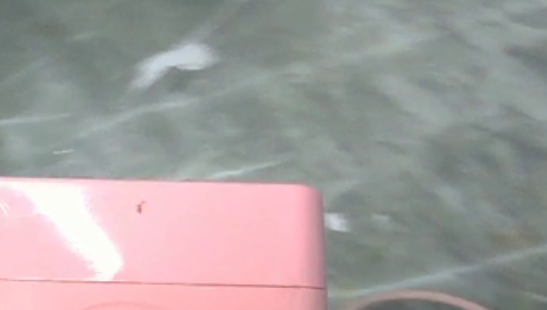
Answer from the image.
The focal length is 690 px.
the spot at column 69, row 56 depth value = 27 cm
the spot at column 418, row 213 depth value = 24 cm
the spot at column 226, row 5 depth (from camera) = 26 cm
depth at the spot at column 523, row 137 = 24 cm
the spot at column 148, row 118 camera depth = 26 cm
